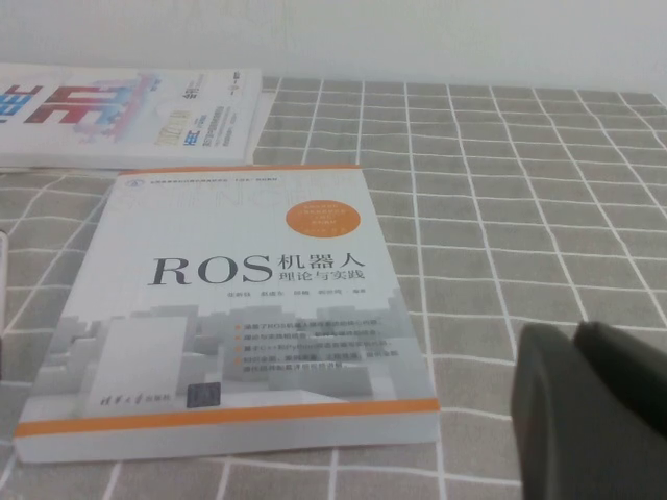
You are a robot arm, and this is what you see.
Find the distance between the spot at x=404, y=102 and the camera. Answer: Around 0.678 meters
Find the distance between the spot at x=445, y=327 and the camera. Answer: Around 0.370 meters
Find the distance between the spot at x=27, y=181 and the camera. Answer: Around 0.505 meters
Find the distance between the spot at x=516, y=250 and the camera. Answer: Around 0.441 meters
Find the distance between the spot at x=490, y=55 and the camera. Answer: Around 0.706 meters
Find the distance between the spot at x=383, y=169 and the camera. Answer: Around 0.539 meters
